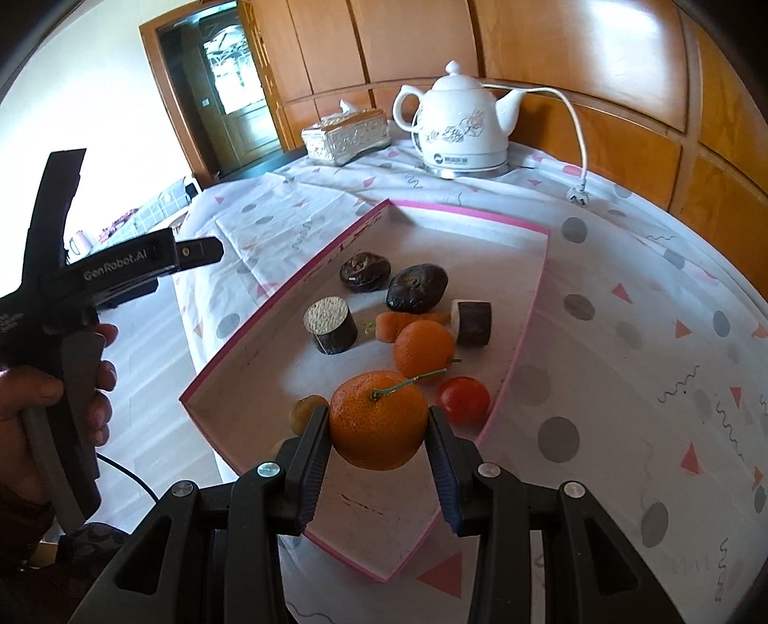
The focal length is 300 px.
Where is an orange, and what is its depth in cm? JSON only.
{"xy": [379, 434], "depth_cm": 9.7}
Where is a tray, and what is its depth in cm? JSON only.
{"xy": [372, 521], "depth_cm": 13.6}
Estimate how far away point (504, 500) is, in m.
0.062
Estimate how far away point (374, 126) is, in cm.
52.4
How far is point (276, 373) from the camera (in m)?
0.213
